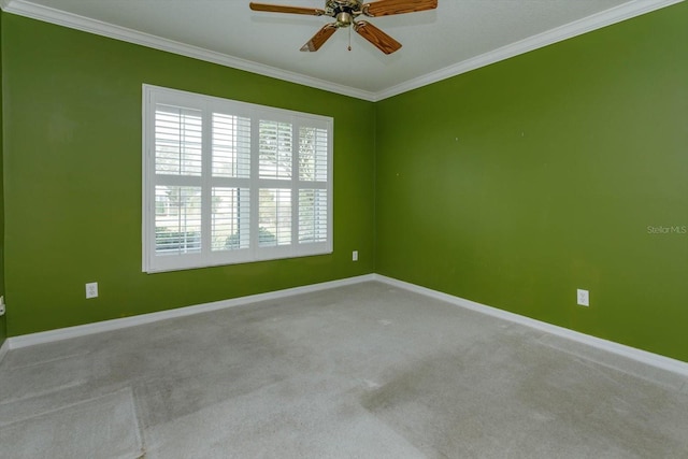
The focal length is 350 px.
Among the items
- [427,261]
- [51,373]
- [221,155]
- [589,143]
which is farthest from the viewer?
[427,261]

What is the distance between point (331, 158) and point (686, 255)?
3.38 metres

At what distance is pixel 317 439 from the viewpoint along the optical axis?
5.49ft

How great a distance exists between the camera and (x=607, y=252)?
2689 mm

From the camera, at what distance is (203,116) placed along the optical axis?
338 centimetres

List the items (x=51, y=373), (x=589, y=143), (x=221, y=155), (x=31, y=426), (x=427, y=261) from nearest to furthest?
(x=31, y=426), (x=51, y=373), (x=589, y=143), (x=221, y=155), (x=427, y=261)

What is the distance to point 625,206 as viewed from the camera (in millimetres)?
2592

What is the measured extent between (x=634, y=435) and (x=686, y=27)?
8.47 feet

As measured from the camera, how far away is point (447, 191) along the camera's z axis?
12.8 ft

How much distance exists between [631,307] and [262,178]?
3.47 metres

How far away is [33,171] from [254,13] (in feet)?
6.93

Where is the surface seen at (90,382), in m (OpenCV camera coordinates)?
(-1.59, 0.96, 2.17)

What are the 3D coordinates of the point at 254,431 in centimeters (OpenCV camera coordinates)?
(-45, 101, 172)

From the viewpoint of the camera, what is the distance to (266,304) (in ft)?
12.3

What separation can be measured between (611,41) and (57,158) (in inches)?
174

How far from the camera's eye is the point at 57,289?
9.23 feet

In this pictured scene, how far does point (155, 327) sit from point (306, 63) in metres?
2.97

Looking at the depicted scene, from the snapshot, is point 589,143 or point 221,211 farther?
point 221,211

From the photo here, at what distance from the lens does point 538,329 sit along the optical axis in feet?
10.1

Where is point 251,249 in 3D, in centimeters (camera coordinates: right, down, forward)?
(-101, 22, 378)

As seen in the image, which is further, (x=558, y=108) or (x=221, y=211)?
(x=221, y=211)

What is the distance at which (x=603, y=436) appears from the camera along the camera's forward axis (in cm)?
171

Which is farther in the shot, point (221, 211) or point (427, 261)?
point (427, 261)
